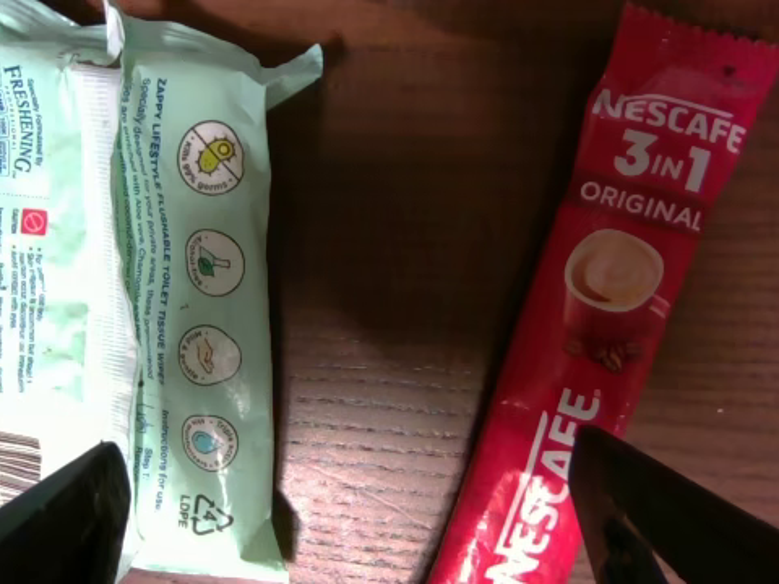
Input: If a caption for this image read 'the pale green packet @ (198,88) is on the left, the package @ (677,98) is on the right', would the caption contain an error?
Output: no
Input: From the middle of the image, which direction, right or left, should a sideways sweep go so that it reaches the border having never met the package?
Output: left
